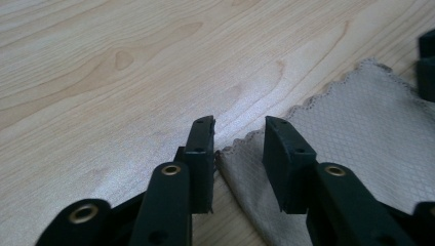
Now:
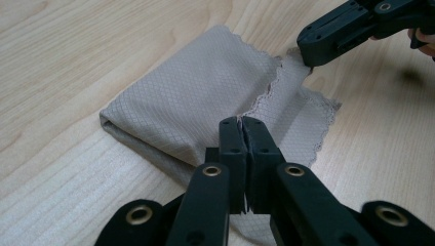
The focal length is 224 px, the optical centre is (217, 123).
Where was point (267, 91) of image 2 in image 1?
moved
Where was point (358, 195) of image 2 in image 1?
out of view
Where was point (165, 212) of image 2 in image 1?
on the gripper
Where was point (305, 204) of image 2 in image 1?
on the gripper
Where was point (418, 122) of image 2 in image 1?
out of view
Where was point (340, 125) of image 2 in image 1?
out of view
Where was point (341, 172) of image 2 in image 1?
out of view
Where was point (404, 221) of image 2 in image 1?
on the gripper
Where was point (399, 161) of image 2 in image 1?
out of view
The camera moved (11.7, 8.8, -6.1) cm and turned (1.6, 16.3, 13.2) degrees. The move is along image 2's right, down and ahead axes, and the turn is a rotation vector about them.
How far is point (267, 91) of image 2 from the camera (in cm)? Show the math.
In image 1: it moved, so can't triangulate
Depth by eye ~ 13.3 cm
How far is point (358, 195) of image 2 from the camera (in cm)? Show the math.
In image 1: out of view, so can't triangulate
Depth by eye ~ 14.8 cm
